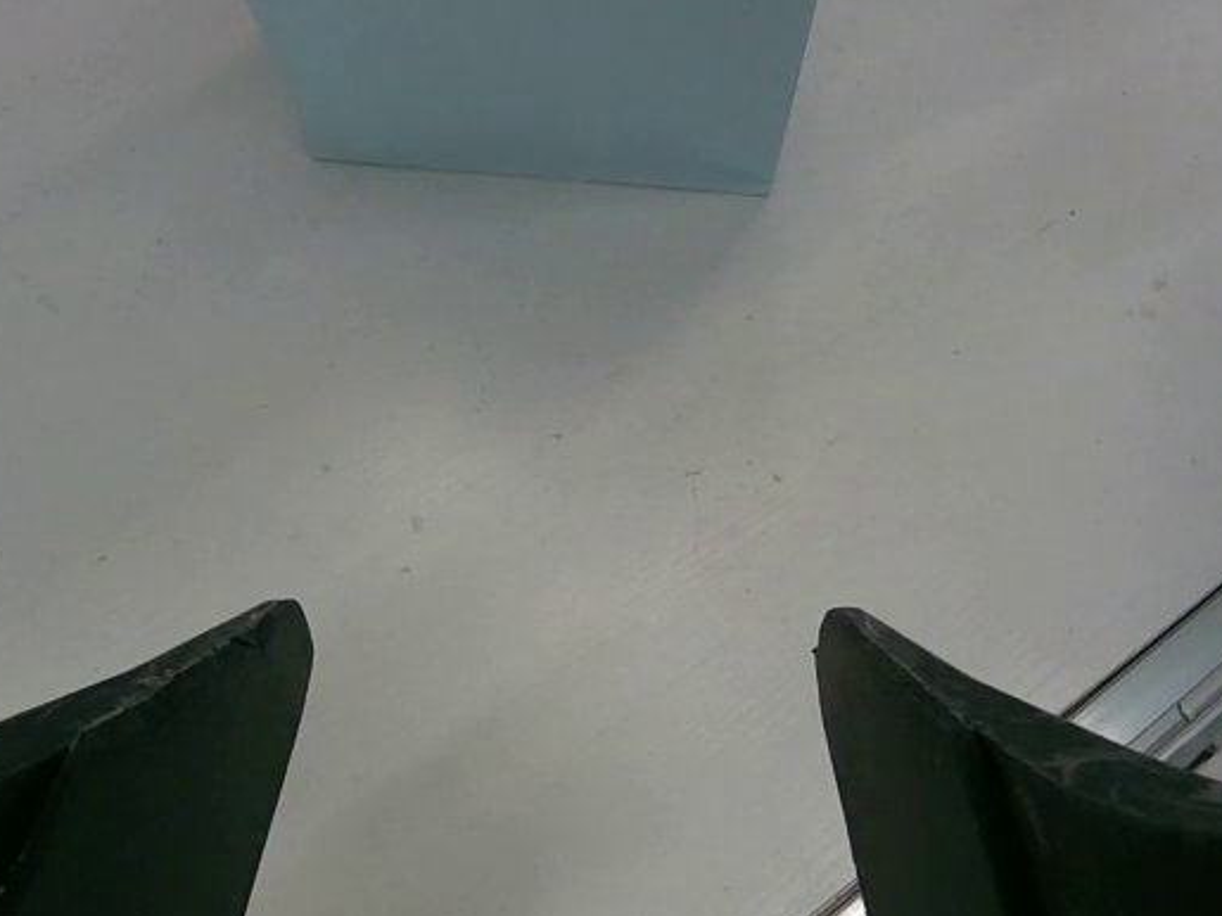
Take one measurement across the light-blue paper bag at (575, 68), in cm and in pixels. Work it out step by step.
Real span ~ 20.2 cm
Endpoints: (281, 68), (798, 68)
Apparent span = 798 - 281 = 517 px
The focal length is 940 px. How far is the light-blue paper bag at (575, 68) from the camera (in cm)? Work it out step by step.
Depth = focal length * real span / apparent span = 940 * 20.2 / 517 = 36.7 cm
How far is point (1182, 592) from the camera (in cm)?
35.4
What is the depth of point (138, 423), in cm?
38.6
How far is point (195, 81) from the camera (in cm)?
44.0
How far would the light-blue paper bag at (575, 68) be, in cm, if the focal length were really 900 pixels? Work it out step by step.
Depth = focal length * real span / apparent span = 900 * 20.2 / 517 = 35.2 cm
